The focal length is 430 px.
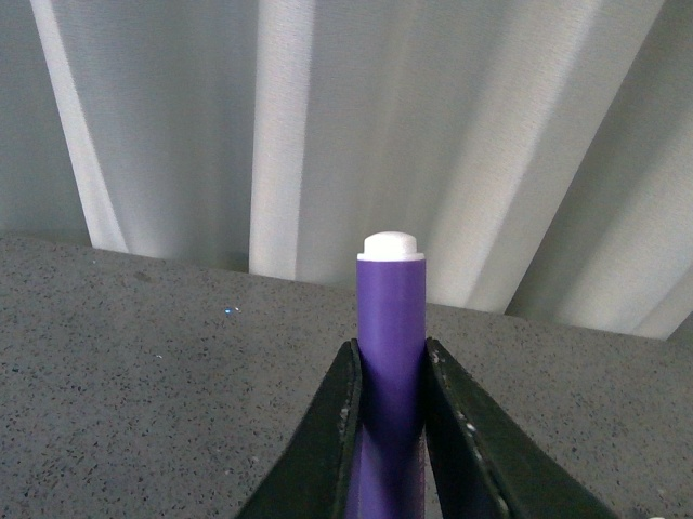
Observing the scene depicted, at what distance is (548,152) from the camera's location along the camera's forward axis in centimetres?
30.1

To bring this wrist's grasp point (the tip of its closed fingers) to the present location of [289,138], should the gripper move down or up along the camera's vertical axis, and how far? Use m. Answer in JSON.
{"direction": "up", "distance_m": 0.109}

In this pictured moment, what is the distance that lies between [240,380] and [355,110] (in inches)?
7.82

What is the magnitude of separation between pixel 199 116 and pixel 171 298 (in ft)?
0.468

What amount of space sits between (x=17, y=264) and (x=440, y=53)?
363mm

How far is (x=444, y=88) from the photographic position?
322 millimetres

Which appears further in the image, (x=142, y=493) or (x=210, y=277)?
(x=210, y=277)

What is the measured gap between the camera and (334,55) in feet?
0.870

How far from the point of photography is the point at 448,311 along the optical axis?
0.391m

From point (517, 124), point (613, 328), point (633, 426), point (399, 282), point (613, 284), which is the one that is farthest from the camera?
point (613, 328)

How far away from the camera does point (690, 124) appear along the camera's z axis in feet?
0.986

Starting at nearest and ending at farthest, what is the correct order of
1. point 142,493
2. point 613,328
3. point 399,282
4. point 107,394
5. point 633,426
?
point 399,282 → point 142,493 → point 107,394 → point 633,426 → point 613,328

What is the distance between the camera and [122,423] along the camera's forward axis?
0.813 ft

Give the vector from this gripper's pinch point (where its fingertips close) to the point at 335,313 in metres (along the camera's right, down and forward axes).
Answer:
(-0.018, 0.018, 0.259)

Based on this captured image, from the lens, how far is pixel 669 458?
0.981 feet

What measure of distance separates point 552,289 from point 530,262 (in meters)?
0.052

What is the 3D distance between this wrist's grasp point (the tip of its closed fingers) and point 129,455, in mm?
201

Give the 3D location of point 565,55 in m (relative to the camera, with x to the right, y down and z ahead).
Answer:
(0.132, -0.127, 0.258)

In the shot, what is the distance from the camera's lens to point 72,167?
370mm

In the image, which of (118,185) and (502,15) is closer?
(502,15)

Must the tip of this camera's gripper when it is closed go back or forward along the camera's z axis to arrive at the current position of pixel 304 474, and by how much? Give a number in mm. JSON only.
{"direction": "back", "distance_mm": 41}

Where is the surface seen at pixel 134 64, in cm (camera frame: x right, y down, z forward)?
(-13.9, -13.3, 28.2)

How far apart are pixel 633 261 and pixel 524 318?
4.00 inches

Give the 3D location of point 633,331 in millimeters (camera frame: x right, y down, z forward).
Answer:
(271, 62, 403)

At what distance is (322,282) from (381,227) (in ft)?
0.241

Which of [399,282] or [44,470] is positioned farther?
[44,470]

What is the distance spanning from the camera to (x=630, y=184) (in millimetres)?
340
